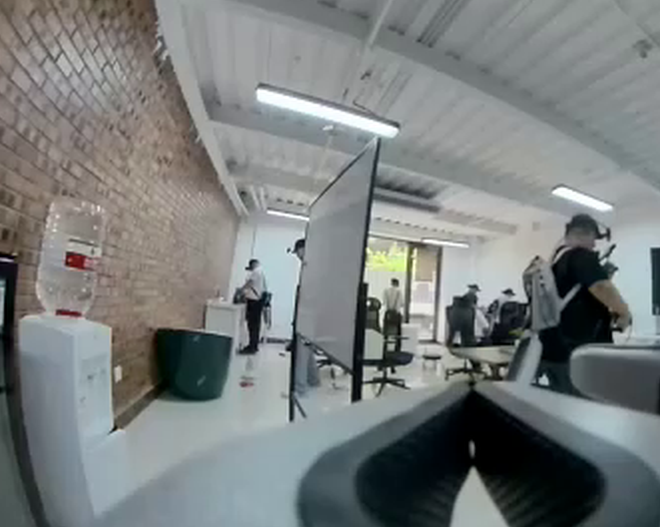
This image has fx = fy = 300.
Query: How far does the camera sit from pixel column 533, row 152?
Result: 2.406 meters
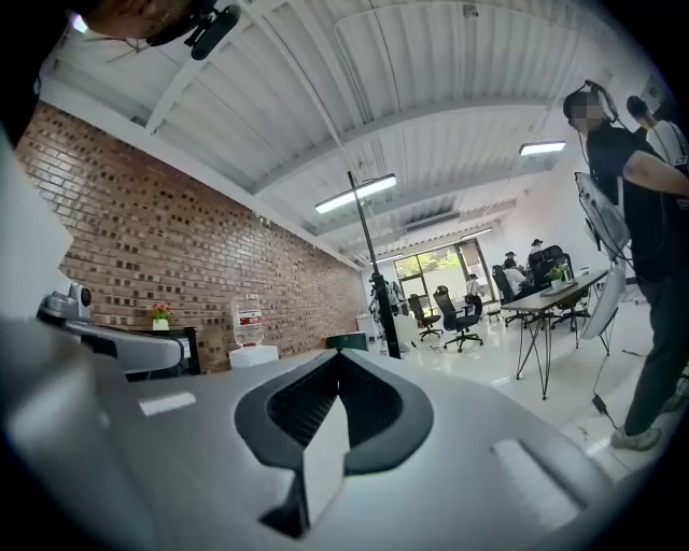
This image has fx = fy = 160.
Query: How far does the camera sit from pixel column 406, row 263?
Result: 4.371 meters
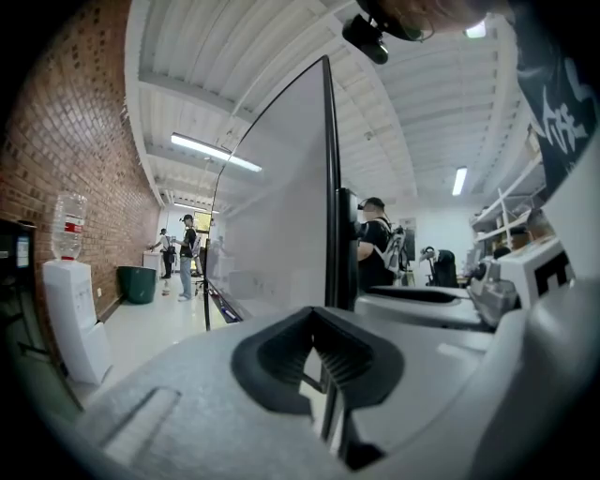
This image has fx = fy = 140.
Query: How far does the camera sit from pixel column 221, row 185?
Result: 0.824 meters
